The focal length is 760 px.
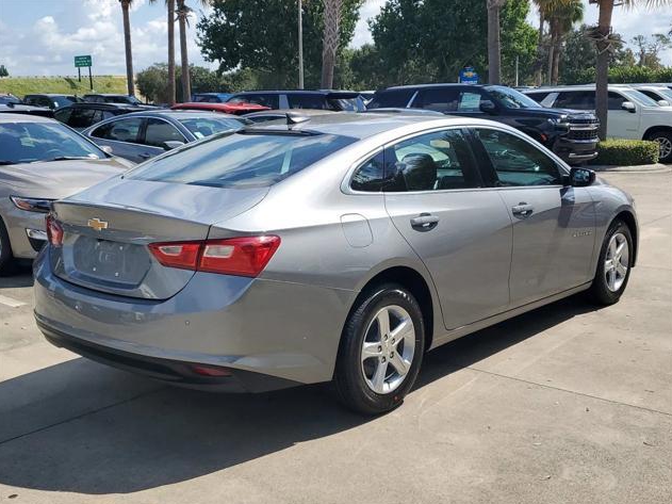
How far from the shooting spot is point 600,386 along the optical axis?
15.3ft

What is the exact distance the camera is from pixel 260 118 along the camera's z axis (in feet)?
36.8

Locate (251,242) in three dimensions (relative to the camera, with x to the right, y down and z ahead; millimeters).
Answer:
(-392, -45, 3528)

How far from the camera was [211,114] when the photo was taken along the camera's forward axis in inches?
444

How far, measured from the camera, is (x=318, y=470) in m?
3.60

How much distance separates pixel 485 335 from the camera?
571 centimetres

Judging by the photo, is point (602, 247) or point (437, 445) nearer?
point (437, 445)

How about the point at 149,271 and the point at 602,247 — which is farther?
the point at 602,247

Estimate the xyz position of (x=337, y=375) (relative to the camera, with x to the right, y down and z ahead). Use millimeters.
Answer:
(6, 647, 3965)

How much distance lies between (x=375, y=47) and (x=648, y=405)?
57060 millimetres

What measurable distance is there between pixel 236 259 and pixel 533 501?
1.71 m

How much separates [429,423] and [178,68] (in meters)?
59.6

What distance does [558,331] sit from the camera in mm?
5744

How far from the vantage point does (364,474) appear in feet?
11.7

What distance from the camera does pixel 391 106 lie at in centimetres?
1597

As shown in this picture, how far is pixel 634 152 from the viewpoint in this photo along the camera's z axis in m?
17.7

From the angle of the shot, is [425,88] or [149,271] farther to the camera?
[425,88]

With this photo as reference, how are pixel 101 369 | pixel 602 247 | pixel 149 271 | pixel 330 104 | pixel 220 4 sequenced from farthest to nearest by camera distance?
pixel 220 4 → pixel 330 104 → pixel 602 247 → pixel 101 369 → pixel 149 271

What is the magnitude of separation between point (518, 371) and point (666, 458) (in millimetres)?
1273

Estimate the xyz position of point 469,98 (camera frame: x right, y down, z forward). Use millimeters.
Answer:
(2755, -3174, 15684)

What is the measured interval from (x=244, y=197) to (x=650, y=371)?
293 cm

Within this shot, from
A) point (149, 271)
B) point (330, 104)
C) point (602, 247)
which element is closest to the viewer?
point (149, 271)

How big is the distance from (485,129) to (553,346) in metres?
1.62
